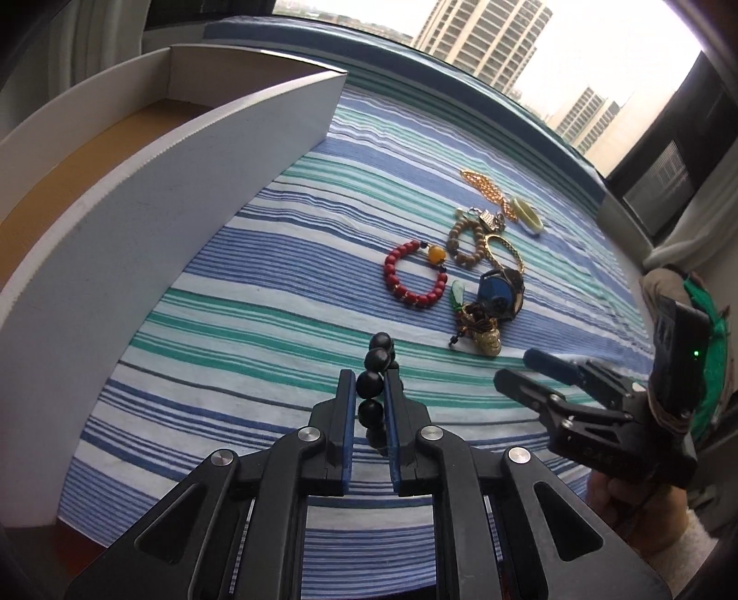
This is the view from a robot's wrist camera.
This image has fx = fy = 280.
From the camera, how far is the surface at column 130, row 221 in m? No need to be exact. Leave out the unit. 0.10
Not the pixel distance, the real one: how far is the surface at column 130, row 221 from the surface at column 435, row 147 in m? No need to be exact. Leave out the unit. 0.47
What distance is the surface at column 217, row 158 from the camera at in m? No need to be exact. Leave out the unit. 0.14
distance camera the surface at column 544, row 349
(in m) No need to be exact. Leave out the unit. 0.26
